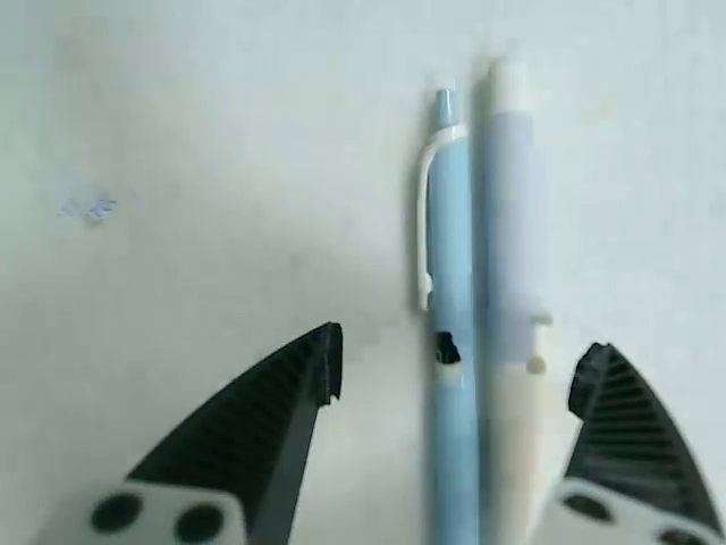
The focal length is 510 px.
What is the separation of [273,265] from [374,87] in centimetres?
6.2

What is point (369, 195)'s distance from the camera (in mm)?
155

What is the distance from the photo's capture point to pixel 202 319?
15.9 centimetres

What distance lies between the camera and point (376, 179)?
0.15 metres

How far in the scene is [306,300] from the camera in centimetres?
15.7

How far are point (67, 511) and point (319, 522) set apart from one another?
0.324ft

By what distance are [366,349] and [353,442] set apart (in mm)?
29

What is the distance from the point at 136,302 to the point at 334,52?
0.10 metres

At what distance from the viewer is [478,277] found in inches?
6.02

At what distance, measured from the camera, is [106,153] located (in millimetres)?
161

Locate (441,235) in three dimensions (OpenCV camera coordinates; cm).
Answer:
(2.0, -1.1, 14.8)

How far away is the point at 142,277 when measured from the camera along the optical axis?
0.16 meters

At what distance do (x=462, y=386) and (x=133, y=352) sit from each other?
4.03 inches

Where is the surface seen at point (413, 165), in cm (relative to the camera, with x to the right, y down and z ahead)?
(1.2, -3.2, 15.3)

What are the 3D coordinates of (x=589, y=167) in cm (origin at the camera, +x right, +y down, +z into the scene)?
(6.2, -3.1, 14.9)

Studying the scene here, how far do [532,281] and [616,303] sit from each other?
0.081ft

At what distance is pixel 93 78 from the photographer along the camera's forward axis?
0.527ft

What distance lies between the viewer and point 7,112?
16.3cm
